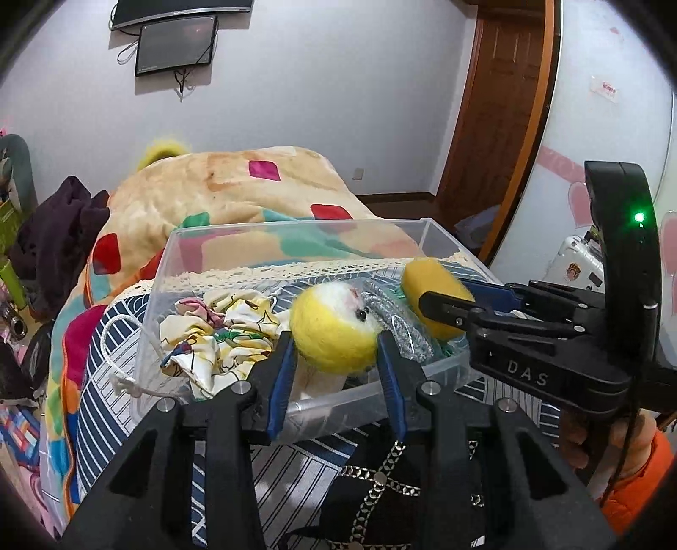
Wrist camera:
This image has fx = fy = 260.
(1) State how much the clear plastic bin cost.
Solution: I can't tell what the bin cost from a photo.
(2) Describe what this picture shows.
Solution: Black gripper jaws hold a fuzzy yellow-and-white ball over a clear plastic bin of assorted items on a bed, with another black gripper marked DAS held by a hand at the right.
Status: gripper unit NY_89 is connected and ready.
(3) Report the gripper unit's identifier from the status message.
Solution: NY_89
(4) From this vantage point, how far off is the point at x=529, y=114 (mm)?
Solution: About 1168 millimetres.
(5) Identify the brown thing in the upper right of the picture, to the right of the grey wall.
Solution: It is a brown wooden door.
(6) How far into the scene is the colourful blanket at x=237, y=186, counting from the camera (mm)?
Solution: Close to 548 millimetres.
